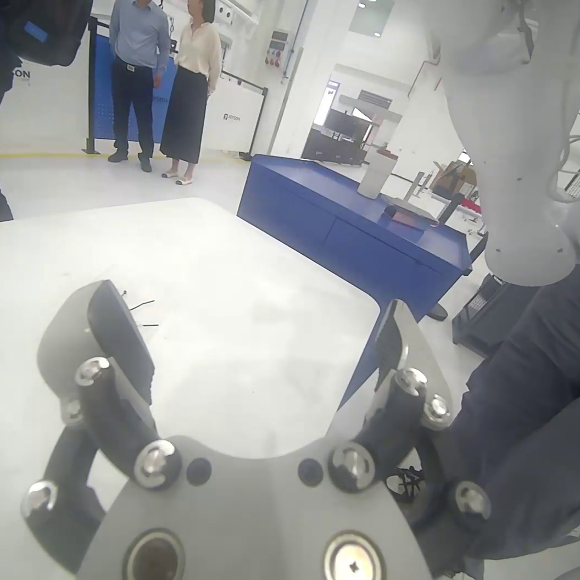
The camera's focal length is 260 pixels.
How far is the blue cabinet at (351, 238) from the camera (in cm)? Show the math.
True size ≈ 60.7 cm
Edges: (245, 187), (450, 287)
Size in the image = sqrt((450 - 245)^2 + (287 - 187)^2) = 228 px
Depth = focal length * true size / size in the image = 260 * 60.7 / 228 = 69.2 cm
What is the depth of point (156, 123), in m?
3.14
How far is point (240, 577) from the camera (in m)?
0.04
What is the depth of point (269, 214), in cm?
79.0
